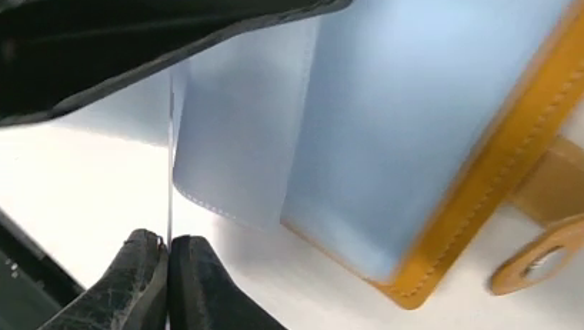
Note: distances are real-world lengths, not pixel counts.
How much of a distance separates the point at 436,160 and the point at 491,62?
1.07 inches

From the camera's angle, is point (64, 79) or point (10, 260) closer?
point (64, 79)

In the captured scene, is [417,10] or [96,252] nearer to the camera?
[417,10]

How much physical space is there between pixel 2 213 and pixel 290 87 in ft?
0.61

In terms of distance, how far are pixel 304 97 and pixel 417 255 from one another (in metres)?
0.05

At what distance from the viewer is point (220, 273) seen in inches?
4.43

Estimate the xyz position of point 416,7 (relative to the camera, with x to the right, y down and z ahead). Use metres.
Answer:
(0.028, -0.036, 0.150)

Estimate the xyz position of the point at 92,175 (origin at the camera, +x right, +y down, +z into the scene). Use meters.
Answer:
(-0.079, 0.004, 0.234)

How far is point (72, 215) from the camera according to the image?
0.812 ft

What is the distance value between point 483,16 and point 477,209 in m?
0.05

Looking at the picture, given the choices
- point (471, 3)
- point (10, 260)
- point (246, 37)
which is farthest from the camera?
point (10, 260)

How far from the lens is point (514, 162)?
15.8cm

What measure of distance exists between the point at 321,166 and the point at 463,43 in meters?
0.05

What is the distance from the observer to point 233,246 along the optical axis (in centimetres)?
21.6

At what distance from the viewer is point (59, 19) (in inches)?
3.53

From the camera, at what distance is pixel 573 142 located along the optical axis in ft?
0.52

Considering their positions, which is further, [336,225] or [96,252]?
[96,252]

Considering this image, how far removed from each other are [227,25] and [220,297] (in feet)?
0.16

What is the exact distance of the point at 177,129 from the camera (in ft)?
0.60

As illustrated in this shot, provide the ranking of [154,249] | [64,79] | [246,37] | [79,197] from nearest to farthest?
[64,79] → [154,249] → [246,37] → [79,197]

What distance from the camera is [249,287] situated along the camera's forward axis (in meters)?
0.22

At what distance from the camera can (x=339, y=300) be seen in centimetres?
20.5

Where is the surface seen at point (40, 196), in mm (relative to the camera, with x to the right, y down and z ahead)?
(-108, 14, 252)
